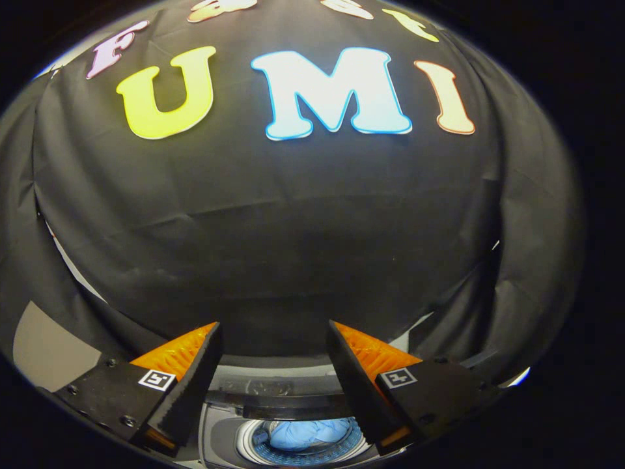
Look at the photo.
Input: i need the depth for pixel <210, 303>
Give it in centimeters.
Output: Its depth is about 72.0 cm.
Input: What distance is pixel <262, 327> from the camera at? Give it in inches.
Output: Close to 32.9 in.
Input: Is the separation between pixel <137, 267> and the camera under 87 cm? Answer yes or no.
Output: yes
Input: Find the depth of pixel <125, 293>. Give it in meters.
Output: Around 0.564 m.
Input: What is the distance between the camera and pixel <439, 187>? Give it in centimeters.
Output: Estimated at 54.5 cm.
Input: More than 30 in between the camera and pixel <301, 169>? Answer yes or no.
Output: no
